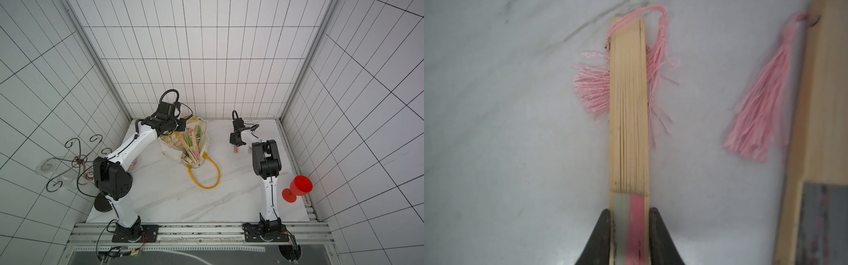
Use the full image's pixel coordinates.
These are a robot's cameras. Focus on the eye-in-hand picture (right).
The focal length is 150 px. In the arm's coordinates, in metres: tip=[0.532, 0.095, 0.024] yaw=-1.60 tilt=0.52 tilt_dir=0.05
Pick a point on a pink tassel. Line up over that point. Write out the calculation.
Pink tassel: pixel (596, 90)
Spot straight below the gripper: (632, 217)
Offset right in the image ≈ -0.024 m
Offset up in the image ≈ 0.077 m
Image right, in the arm's axes = (cos(yaw), sin(yaw)) = (cos(-1.60), sin(-1.60)) = (-0.029, -1.000)
Image up, in the arm's axes = (-sin(yaw), cos(yaw)) = (1.000, -0.029)
Move = offset right · image right + offset up · image up = -0.024 · (-0.029, -1.000) + 0.077 · (1.000, -0.029) = (0.078, 0.022) m
Target = tip + move = (0.532, 0.095) + (0.078, 0.022) = (0.610, 0.117) m
Length of the move = √(0.078² + 0.022²) = 0.081 m
Lined up before moving (within 0.02 m)? 0.081 ≥ 0.02, so no
